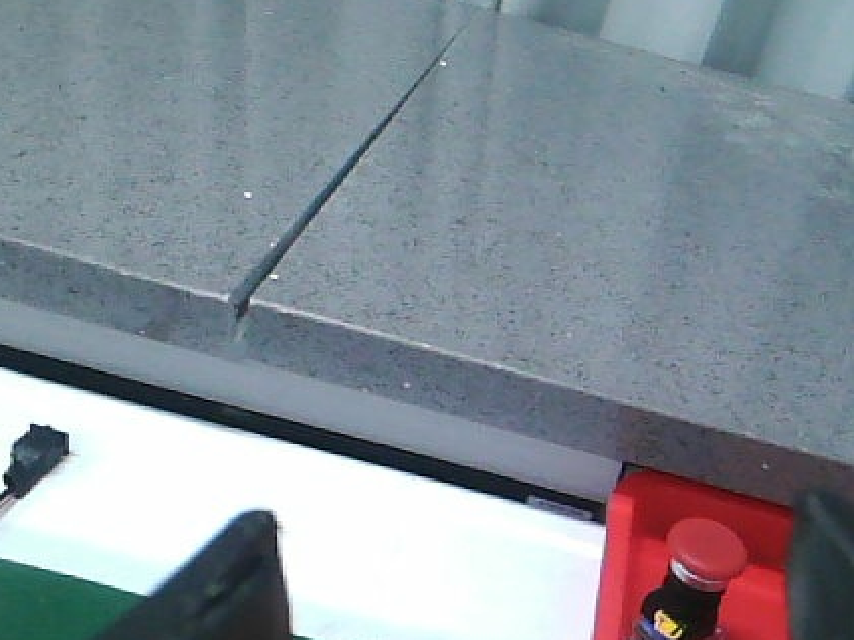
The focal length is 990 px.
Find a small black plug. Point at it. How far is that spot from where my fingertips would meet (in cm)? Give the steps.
Where the fingertips would meet: at (554, 576), depth ~ 11.7 cm
Small black plug: at (43, 447), depth ~ 52.1 cm
Forward = object depth - fingertip depth = 52.1 - 11.7 = 40.4 cm
Right of the fingertips ~ -25.5 cm
Down from the fingertips ~ 4.3 cm
Straight-line distance = sqrt(forward**2 + right**2 + down**2) = sqrt(40.4**2 + (-25.5)**2 + 4.3**2) = 48.0 cm
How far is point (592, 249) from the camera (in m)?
0.664
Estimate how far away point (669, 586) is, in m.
0.477
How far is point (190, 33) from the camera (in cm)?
82.4
